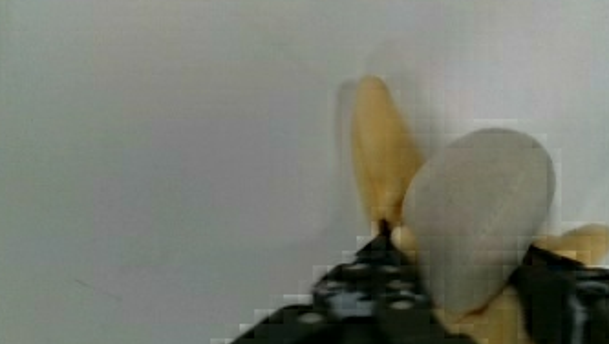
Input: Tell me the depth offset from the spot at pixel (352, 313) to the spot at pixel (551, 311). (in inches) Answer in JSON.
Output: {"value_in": 1.0}
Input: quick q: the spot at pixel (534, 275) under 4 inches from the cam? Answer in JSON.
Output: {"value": false}
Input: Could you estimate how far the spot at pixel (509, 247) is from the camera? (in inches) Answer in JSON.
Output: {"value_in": 6.0}
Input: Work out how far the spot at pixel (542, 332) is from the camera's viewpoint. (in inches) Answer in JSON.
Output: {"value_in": 5.5}
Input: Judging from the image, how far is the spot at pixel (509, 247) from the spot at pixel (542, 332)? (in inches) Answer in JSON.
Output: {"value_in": 0.9}
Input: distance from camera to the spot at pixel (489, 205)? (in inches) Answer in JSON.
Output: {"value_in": 6.1}
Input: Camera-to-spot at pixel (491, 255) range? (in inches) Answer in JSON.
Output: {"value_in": 5.9}
